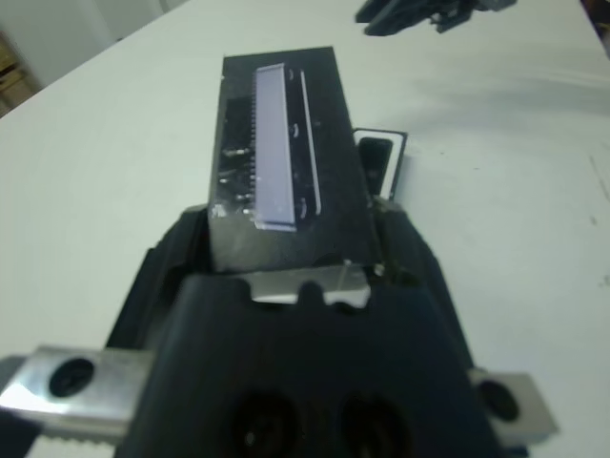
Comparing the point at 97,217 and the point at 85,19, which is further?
the point at 85,19

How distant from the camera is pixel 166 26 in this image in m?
0.546

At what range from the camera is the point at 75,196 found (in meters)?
0.276

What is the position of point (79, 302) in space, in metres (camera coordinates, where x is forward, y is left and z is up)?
(0.205, 0.155, -0.053)

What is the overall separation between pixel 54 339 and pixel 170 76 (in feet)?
1.215

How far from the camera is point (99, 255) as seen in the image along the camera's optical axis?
22.9 centimetres

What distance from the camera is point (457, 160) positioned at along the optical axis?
9.66 inches

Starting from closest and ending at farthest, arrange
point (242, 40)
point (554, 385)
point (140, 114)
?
point (554, 385) < point (140, 114) < point (242, 40)

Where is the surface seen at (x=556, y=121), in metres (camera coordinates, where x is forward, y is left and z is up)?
(0.262, -0.254, 0.104)

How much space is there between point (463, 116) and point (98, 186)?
0.372 meters

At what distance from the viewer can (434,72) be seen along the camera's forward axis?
1.100 ft

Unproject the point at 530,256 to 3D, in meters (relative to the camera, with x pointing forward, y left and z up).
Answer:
(0.187, -0.161, -0.017)

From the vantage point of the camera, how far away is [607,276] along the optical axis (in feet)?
0.563

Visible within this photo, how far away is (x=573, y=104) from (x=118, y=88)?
559 millimetres

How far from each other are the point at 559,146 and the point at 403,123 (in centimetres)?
13.5

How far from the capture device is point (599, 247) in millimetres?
184

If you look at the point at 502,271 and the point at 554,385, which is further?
the point at 502,271

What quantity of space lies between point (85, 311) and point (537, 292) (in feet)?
0.992

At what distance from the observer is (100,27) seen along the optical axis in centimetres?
176.4

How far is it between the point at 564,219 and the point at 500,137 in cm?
9.6

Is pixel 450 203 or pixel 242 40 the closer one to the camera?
pixel 450 203

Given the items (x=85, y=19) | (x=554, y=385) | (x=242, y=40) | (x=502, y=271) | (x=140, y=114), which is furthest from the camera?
(x=85, y=19)

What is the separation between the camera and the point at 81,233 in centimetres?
24.6
